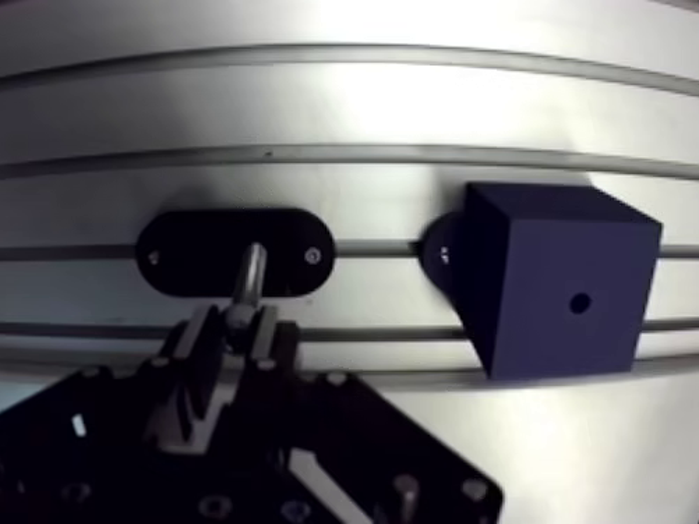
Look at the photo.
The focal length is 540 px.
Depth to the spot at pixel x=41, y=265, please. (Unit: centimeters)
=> approximately 27.4 centimeters
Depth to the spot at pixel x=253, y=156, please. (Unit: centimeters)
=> approximately 26.6 centimeters
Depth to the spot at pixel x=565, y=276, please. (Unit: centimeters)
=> approximately 21.1 centimeters
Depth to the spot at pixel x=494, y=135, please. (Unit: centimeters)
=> approximately 25.8 centimeters
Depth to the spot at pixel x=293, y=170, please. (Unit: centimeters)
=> approximately 26.2 centimeters
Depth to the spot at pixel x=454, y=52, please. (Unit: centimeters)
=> approximately 25.0 centimeters
